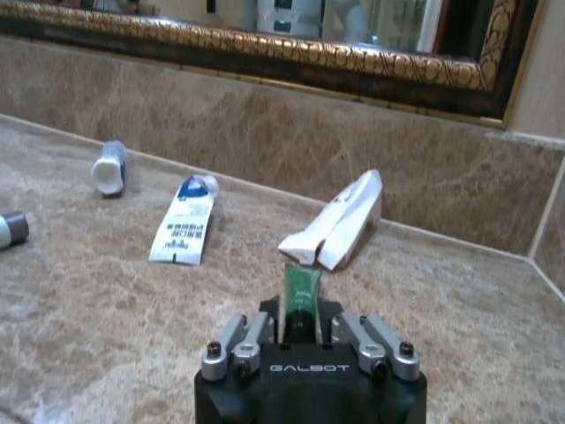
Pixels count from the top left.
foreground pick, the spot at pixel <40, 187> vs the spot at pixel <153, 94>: The spot at pixel <40, 187>.
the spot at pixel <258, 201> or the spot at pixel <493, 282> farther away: The spot at pixel <258, 201>.
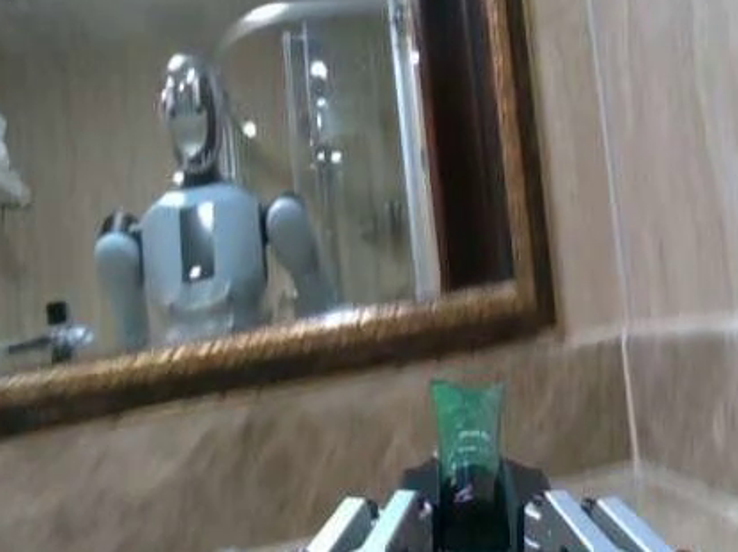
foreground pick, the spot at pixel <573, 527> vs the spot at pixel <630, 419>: The spot at pixel <573, 527>.
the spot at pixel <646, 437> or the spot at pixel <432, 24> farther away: The spot at pixel <432, 24>.
